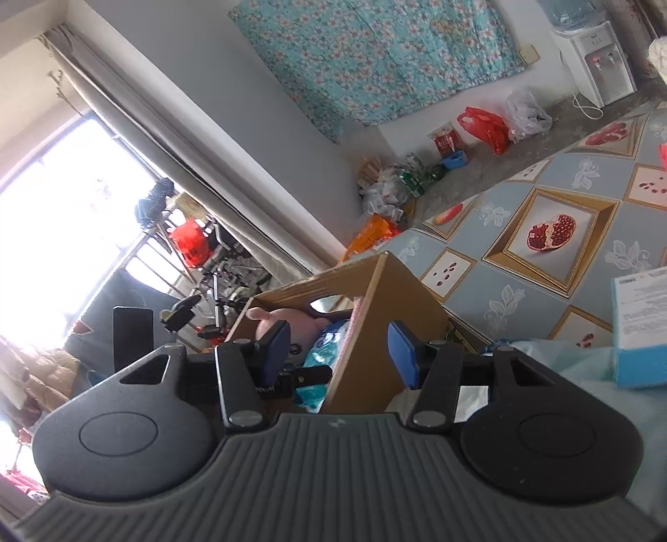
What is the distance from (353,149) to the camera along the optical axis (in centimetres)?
181.7

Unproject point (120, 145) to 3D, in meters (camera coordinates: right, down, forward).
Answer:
(-2.097, -1.036, 2.351)

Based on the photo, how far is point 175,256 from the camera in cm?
234.9

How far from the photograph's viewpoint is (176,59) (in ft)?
4.049

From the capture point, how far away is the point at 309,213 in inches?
62.43

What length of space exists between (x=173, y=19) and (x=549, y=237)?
6.591 feet

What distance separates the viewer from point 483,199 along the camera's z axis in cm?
43.5

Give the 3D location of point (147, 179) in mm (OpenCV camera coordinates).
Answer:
(-1804, -694, 2506)

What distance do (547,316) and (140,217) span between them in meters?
2.402

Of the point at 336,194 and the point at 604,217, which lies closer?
the point at 604,217

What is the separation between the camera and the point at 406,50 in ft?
4.329

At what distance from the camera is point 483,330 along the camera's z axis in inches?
11.40

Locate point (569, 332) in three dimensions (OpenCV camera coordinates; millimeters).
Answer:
(203, 70, 214)

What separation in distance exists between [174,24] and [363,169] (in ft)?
4.813

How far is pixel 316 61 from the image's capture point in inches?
59.37

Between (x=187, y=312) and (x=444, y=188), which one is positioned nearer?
(x=444, y=188)

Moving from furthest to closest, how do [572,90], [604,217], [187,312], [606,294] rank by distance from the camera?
[187,312]
[572,90]
[604,217]
[606,294]

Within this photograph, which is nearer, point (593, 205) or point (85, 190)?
point (593, 205)

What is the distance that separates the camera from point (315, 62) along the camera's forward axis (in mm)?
1510

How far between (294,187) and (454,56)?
1.072 m

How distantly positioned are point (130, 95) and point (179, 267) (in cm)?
149.2

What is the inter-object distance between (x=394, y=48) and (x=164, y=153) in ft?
4.311

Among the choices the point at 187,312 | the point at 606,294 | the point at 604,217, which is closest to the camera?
the point at 606,294
